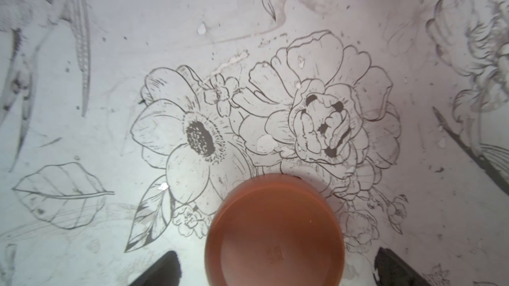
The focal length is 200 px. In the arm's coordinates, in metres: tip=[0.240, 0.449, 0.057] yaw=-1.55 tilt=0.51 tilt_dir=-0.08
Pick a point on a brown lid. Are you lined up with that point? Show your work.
Brown lid: pixel (274, 252)
Where the gripper would land: (277, 243)
Error right in the picture ≈ -0.002 m
Error up in the picture ≈ -0.005 m
Picture right, in the arm's axes = (cos(yaw), sin(yaw)) = (cos(-1.55), sin(-1.55)) = (0.021, -1.000)
Picture up, in the arm's axes = (-sin(yaw), cos(yaw)) = (1.000, 0.021)
Move = error right * picture right + error up * picture up = -0.002 * (0.021, -1.000) + (-0.005) * (1.000, 0.021) = (-0.005, 0.002) m
Goal = tip + move = (0.240, 0.449) + (-0.005, 0.002) = (0.235, 0.451) m
Distance to move = sqrt((-0.005)^2 + 0.002^2) = 0.005 m
Lined up (within 0.02 m)? 0.005 < 0.02, so yes
